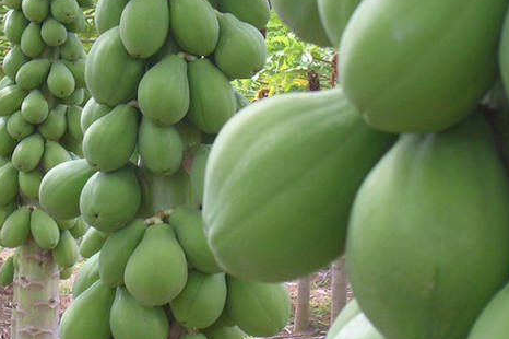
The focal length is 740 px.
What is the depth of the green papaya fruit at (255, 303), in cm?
165.9
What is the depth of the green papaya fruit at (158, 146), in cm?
167.0
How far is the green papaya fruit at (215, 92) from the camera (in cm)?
169.2
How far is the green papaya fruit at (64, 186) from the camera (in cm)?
179.3
